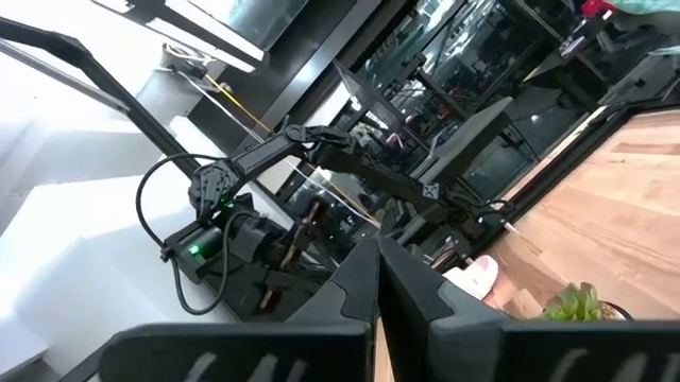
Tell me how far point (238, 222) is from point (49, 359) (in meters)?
3.18

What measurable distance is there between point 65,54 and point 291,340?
3.570 ft

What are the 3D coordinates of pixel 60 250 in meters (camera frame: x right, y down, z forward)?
(-2.275, 0.473, 2.705)

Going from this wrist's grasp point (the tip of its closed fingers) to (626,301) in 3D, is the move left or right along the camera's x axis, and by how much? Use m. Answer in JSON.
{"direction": "right", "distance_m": 0.280}

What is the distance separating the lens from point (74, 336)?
254.9 centimetres

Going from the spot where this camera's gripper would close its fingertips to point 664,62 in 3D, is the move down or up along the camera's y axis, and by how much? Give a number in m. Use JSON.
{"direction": "up", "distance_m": 0.254}

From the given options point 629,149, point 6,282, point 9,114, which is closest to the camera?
point 629,149

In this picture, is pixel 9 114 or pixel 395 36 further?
pixel 395 36

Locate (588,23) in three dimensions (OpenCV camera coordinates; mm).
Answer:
(1540, -1071, 2180)

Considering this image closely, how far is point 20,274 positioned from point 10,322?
345 mm

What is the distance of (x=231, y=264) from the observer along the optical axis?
1.444 ft

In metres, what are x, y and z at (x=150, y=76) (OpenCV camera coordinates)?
(-1.967, -1.147, 3.423)

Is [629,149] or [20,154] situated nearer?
[629,149]

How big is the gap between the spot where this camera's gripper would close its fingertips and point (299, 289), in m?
0.36

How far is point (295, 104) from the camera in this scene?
3.80 meters

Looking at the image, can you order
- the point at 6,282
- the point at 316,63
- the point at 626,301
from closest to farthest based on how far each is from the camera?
the point at 626,301 → the point at 6,282 → the point at 316,63

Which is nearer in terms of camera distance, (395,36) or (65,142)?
(65,142)

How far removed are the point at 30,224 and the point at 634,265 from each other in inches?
147.46

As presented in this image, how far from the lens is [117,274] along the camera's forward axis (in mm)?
2744

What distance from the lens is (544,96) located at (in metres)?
3.35

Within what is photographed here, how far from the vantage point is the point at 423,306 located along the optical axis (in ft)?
0.21

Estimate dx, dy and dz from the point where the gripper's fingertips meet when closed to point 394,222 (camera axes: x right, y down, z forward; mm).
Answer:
(177, 102, 1240)

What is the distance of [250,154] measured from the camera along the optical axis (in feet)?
1.80

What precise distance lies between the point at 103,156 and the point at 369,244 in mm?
3920

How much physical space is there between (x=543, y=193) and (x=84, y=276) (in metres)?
3.21

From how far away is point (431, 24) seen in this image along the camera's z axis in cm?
388.4

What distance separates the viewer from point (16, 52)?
0.68m
